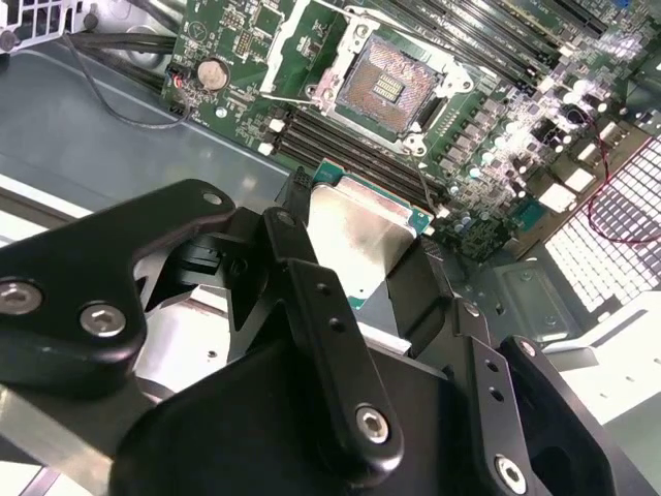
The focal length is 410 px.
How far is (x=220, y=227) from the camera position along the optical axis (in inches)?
4.08

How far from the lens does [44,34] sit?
0.802 ft

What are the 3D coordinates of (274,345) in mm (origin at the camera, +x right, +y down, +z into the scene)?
(-11, 20, 80)

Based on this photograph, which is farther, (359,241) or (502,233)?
(502,233)

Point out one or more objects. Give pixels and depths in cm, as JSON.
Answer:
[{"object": "green motherboard", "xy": [242, 35], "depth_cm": 27.3}]

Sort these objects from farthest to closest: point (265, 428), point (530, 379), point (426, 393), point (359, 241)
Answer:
1. point (359, 241)
2. point (530, 379)
3. point (426, 393)
4. point (265, 428)

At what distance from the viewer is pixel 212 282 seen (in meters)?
0.112

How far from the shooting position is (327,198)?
146mm

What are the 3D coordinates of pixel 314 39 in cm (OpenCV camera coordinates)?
(-1.0, -13.7, 27.3)

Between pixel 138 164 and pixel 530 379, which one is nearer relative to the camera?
pixel 530 379

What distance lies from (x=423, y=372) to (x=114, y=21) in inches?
12.55

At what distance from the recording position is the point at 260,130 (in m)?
0.310

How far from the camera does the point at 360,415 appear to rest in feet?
0.209

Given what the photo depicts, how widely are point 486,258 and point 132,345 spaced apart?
346 millimetres

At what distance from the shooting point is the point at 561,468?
0.296ft

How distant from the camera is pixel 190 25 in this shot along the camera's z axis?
0.888 feet

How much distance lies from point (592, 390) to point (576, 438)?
52.2 centimetres

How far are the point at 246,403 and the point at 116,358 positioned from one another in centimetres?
2.1
